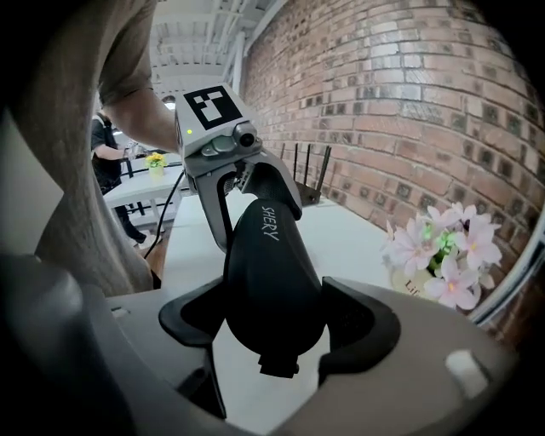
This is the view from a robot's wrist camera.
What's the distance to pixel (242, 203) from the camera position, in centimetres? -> Pixel (242, 203) sits about 46.5 centimetres away.
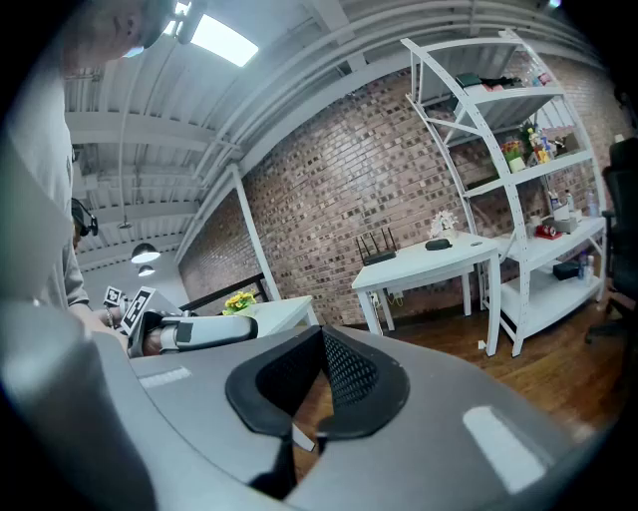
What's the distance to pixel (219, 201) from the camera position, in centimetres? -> Pixel (219, 201) sits about 232.2 centimetres away.
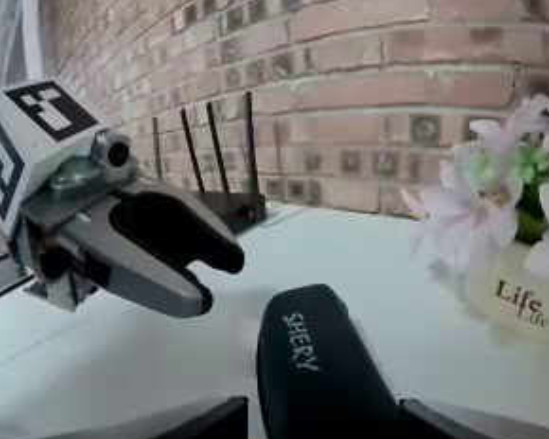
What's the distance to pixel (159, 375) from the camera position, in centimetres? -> Pixel (159, 375) sits about 21.5 centimetres away.
